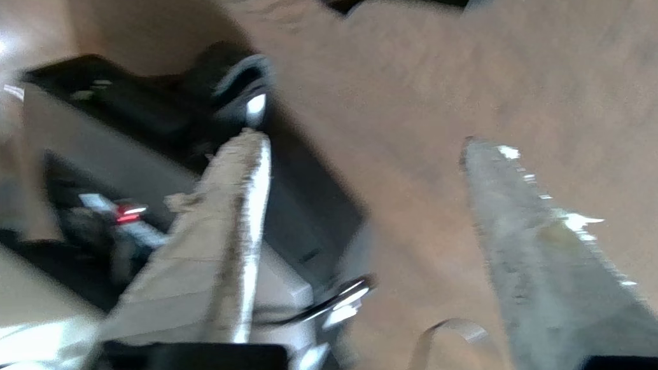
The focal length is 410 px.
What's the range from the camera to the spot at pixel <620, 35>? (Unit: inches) 14.9 in
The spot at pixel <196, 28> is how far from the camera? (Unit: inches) 24.3 in
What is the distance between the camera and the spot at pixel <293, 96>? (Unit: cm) 60.3 cm
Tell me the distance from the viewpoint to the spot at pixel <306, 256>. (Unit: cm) 42.8 cm
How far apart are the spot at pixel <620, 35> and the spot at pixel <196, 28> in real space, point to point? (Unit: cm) 54.2 cm
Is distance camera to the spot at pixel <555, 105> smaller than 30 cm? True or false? false
